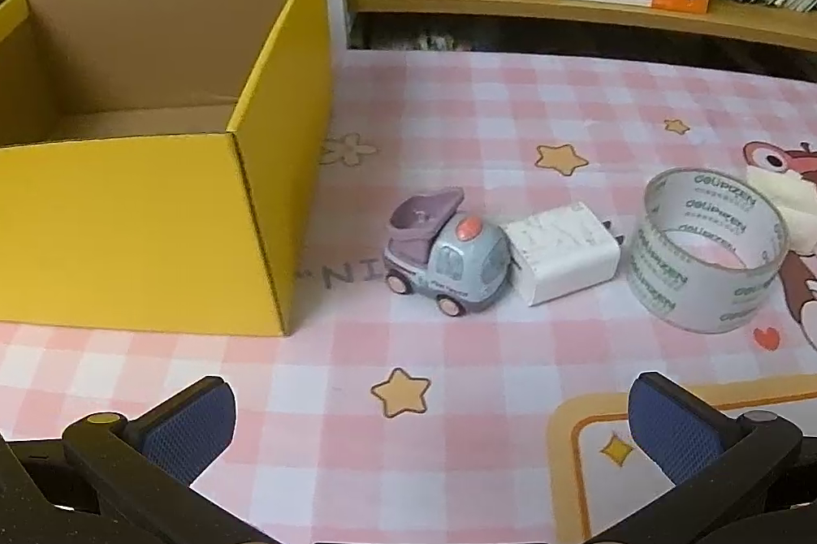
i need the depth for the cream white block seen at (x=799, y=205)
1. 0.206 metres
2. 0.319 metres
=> 2
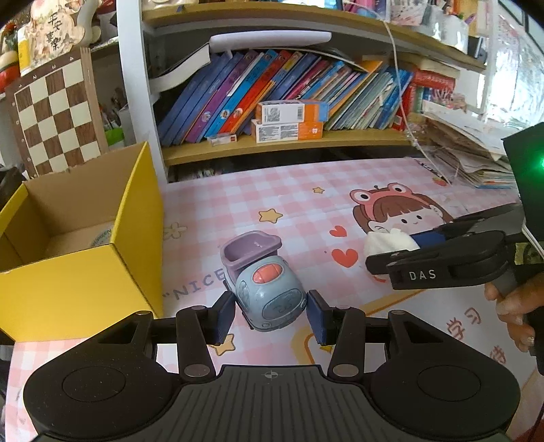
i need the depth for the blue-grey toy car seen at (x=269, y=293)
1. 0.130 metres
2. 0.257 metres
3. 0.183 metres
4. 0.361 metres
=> 1
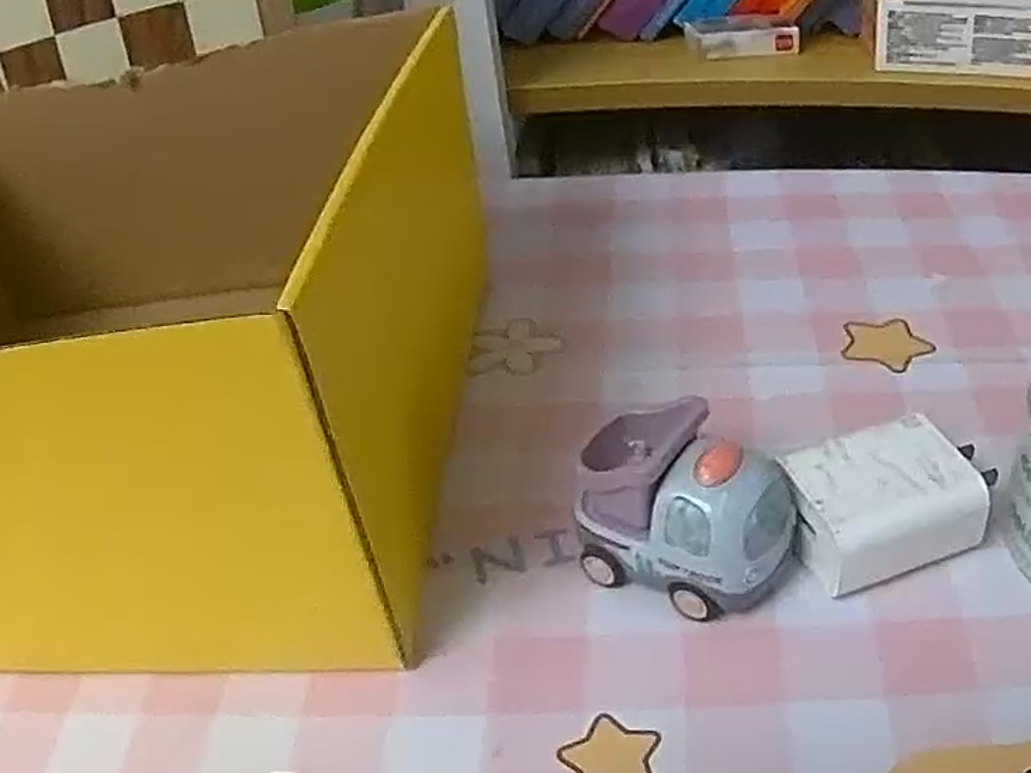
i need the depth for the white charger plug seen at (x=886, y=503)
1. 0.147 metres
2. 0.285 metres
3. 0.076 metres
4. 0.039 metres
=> 2
